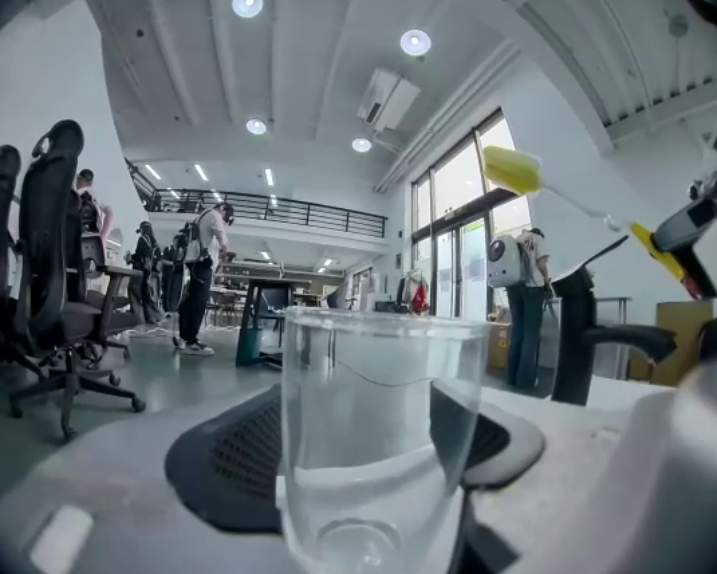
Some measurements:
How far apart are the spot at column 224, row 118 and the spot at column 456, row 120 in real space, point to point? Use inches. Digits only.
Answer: 252.2
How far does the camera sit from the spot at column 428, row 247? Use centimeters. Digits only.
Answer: 479.6
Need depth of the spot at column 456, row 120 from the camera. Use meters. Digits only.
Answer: 3.177
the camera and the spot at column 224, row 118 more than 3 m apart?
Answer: Yes.
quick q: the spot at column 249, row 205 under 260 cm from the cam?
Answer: No.
